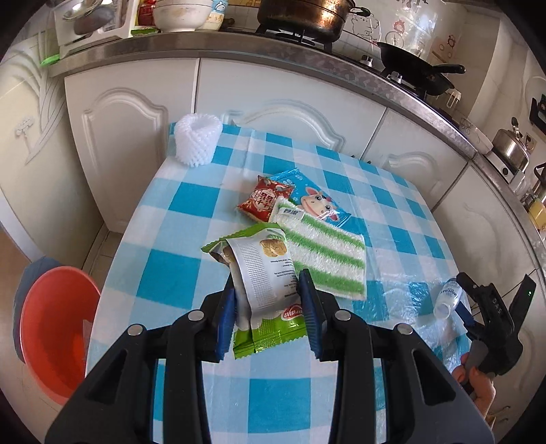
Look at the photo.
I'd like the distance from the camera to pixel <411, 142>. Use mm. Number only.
428
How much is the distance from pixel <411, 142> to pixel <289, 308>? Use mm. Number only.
546
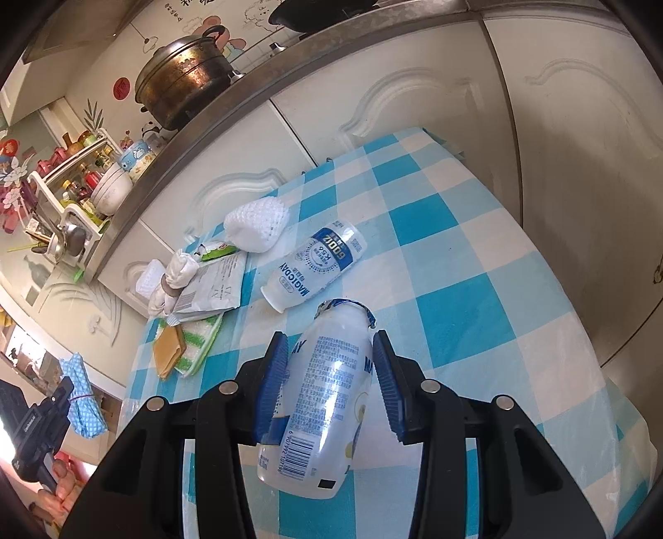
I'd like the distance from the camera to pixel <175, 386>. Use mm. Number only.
246
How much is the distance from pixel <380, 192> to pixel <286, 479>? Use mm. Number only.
280
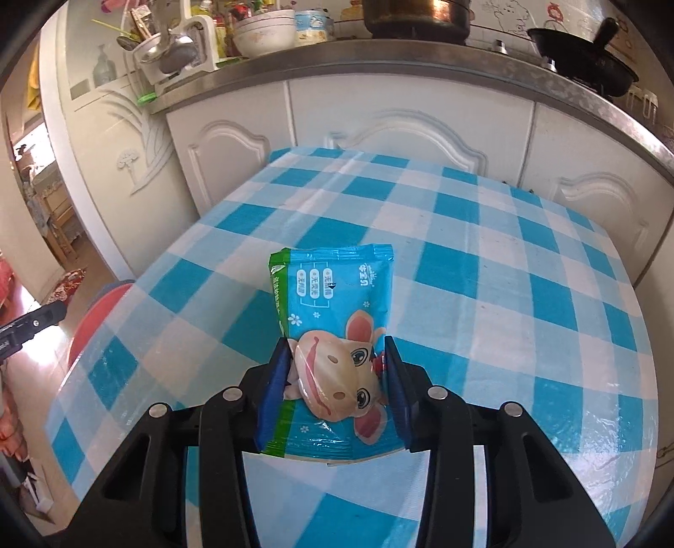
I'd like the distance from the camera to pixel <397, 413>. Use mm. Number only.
81
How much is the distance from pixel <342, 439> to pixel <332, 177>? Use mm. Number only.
325
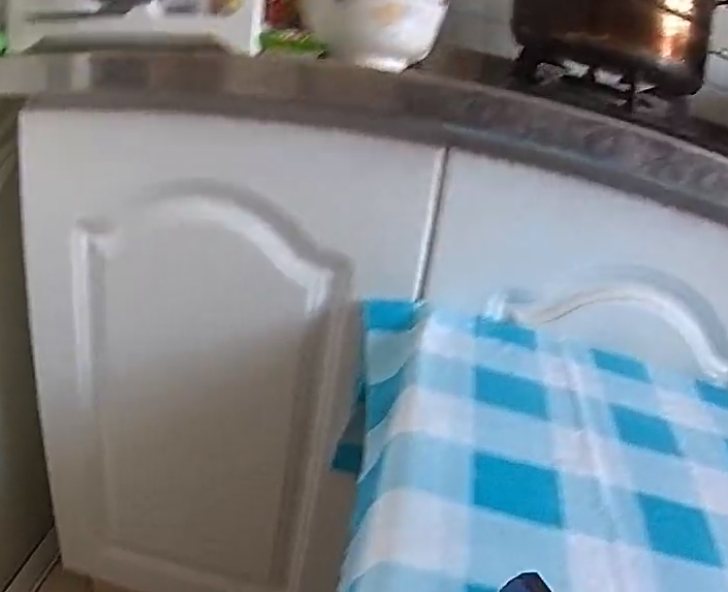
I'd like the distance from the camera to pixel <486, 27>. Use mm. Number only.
954
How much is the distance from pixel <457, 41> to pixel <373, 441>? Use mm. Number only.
760
